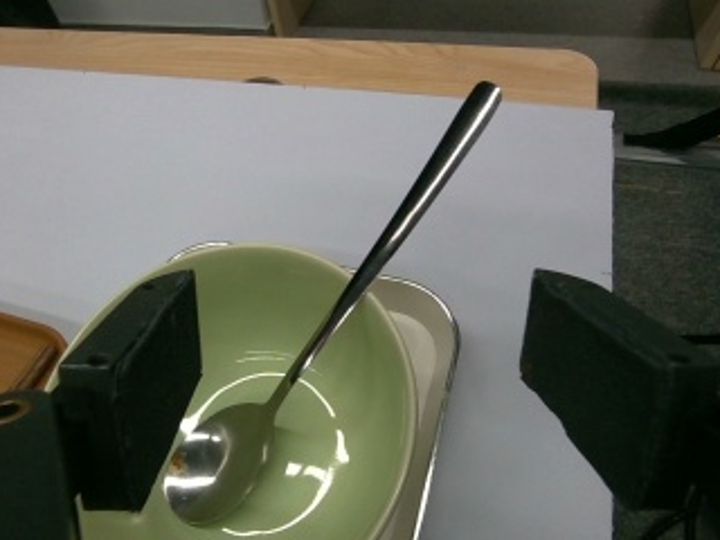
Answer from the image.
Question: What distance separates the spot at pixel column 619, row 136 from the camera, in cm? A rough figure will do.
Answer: About 114 cm

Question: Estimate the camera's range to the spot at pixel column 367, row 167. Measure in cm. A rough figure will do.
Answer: About 29 cm

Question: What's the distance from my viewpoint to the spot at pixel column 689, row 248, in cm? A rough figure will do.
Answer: About 97 cm

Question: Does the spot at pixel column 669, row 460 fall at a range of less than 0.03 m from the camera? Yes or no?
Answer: No

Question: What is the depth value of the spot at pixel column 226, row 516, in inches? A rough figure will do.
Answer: About 7 in

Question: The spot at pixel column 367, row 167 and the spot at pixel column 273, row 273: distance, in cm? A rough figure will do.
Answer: About 13 cm

